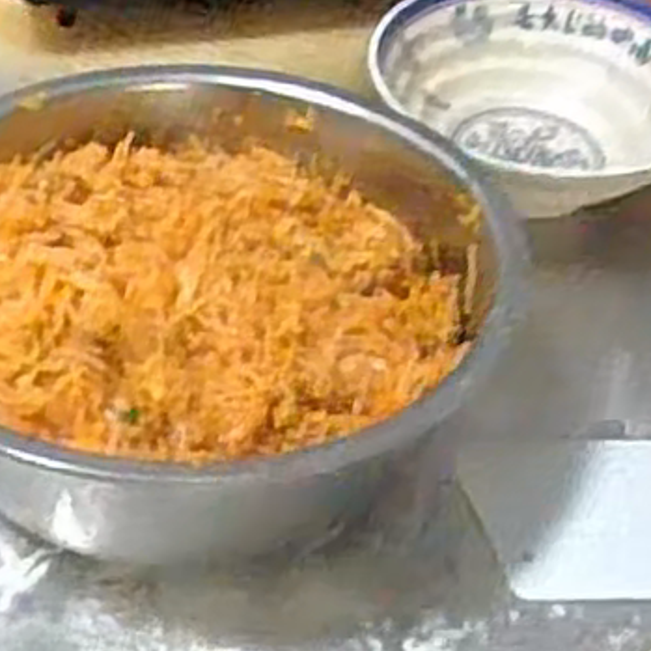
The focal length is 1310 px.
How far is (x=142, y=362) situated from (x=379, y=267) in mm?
152

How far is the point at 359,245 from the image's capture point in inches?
25.61

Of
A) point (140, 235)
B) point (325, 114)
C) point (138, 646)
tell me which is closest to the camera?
point (138, 646)

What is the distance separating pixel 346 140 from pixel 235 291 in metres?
0.143

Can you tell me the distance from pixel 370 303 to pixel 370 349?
0.033 meters

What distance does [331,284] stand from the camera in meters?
0.612

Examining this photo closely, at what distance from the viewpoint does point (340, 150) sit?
0.686 meters

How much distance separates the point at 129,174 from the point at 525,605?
266 mm

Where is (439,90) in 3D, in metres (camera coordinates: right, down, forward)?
(0.069, -0.144, 0.820)

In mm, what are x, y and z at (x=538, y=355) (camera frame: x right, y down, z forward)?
(109, 16, 683)

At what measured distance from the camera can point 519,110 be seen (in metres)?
0.836

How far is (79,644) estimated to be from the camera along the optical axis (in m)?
0.527

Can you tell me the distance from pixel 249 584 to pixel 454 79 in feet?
1.281

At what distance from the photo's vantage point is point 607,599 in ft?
1.869

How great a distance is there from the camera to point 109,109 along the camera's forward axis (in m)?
0.689

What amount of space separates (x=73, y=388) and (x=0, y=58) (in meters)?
0.384

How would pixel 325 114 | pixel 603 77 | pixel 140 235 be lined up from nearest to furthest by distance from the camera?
pixel 140 235 → pixel 325 114 → pixel 603 77

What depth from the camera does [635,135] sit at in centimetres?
79.2

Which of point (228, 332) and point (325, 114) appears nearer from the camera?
point (228, 332)

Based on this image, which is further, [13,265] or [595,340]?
[595,340]

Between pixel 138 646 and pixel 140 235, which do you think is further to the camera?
pixel 140 235

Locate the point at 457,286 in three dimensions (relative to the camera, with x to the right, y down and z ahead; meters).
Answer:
(0.062, -0.018, 0.623)

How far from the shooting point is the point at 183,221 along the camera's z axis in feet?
1.963
